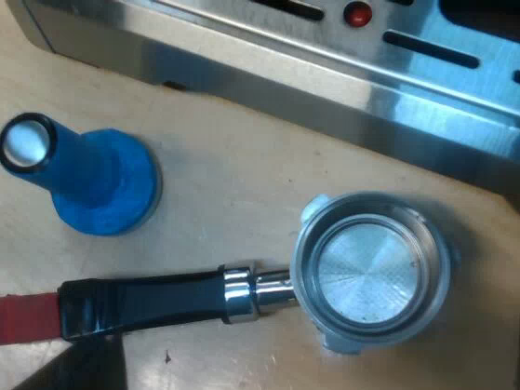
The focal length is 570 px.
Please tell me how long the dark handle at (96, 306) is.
Approximately 7.0 centimeters.
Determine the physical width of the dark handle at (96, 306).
About 2.1 centimeters, judging by the image.
